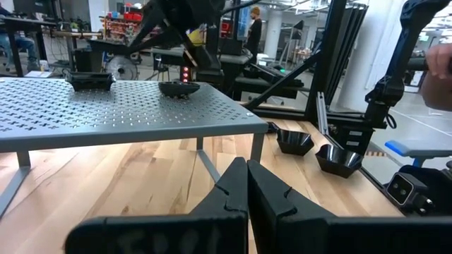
The perforated grey metal stand seen at <54, 117> sits 22.2 centimeters from the camera.
